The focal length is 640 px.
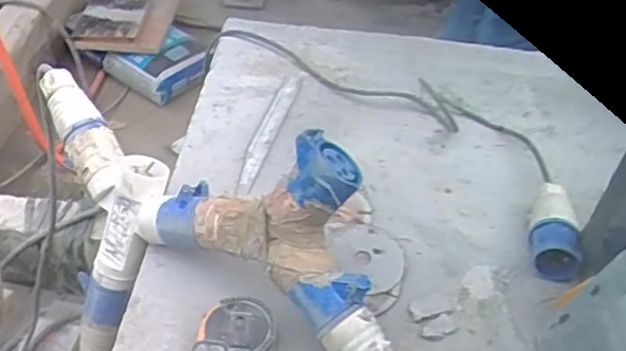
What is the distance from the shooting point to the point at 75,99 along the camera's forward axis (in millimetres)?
672

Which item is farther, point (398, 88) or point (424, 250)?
point (398, 88)

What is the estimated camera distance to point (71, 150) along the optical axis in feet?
2.154

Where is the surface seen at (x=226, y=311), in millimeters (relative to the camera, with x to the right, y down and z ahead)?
(-74, 117, 546)

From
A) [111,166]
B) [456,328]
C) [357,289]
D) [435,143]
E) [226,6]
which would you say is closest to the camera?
[357,289]

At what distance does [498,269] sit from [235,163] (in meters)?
0.312

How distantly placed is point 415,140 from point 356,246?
179mm

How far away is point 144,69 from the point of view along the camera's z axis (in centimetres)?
174.0

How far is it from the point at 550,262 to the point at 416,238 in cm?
13.1

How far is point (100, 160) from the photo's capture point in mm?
647

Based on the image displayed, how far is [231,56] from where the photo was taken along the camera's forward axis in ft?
2.904

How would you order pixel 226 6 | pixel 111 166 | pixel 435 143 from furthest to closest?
pixel 226 6, pixel 435 143, pixel 111 166

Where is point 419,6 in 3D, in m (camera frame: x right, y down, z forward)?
(0.295, -0.468, 1.769)

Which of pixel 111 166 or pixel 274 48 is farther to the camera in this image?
pixel 274 48

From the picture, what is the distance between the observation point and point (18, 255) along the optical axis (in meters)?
1.348

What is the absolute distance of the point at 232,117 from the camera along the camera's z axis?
0.780 meters

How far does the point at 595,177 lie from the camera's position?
733mm

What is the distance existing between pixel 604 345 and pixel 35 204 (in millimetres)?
1172

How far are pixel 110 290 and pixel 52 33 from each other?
1.402 meters

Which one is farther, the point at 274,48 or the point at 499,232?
the point at 274,48

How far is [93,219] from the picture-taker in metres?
1.290

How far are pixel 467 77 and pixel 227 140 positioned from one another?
0.328 metres

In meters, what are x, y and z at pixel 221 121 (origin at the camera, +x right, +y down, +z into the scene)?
(-0.112, -0.067, 0.780)
